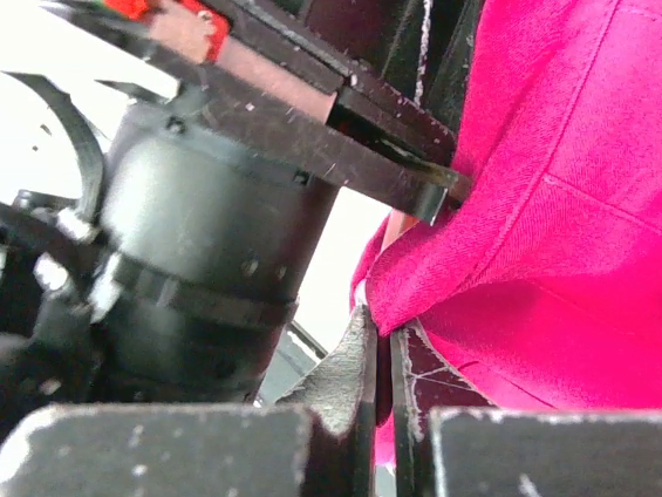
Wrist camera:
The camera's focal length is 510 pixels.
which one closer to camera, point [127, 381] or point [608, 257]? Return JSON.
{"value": "point [127, 381]"}
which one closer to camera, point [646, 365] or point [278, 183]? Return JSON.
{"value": "point [278, 183]"}
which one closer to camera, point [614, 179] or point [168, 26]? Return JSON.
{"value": "point [168, 26]"}
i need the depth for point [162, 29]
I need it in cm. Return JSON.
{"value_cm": 8.7}
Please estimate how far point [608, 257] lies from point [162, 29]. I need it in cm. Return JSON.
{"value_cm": 14.6}
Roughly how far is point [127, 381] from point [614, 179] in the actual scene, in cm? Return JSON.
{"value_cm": 14.8}
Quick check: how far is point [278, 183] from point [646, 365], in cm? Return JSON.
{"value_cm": 16.1}
